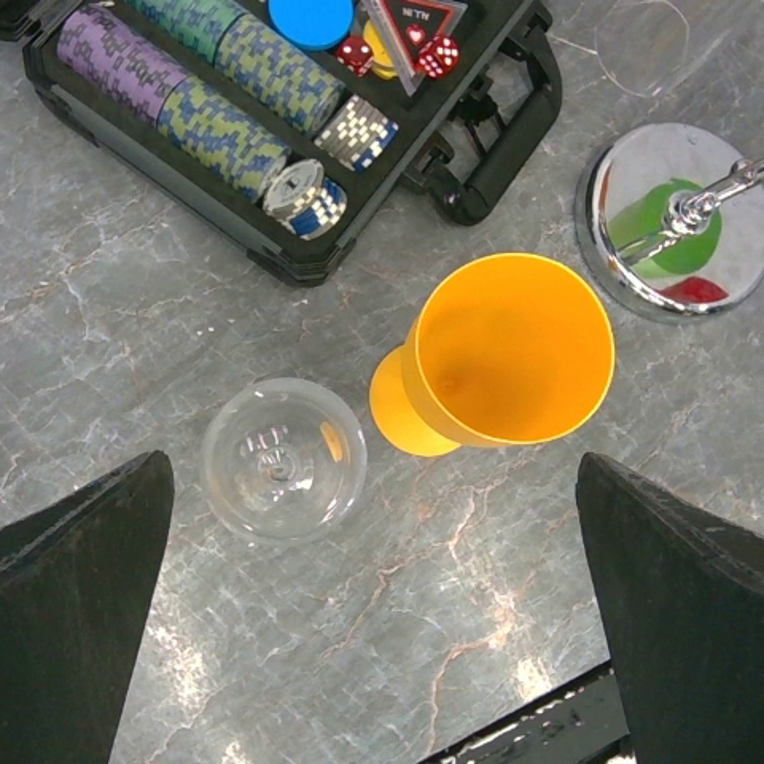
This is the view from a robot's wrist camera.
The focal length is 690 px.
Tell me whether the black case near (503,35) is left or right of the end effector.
Right!
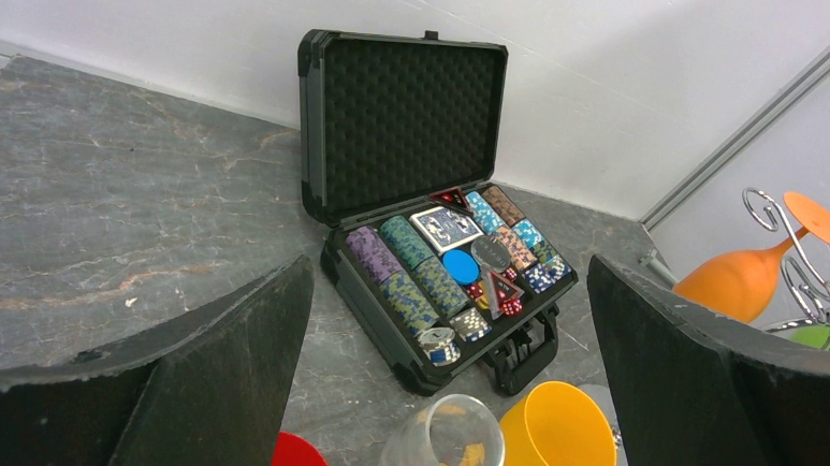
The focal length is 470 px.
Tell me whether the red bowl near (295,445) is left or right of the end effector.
Left!
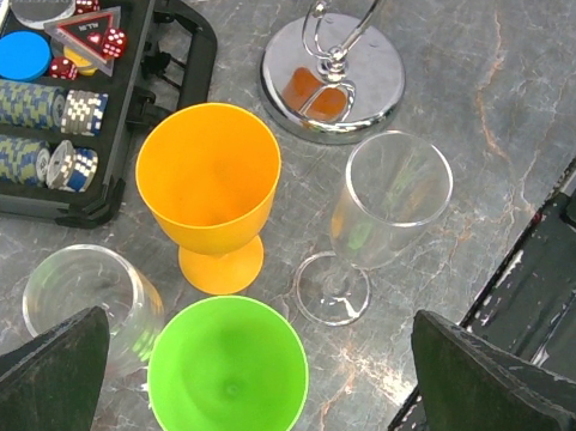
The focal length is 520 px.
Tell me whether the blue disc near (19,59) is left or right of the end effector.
Left!
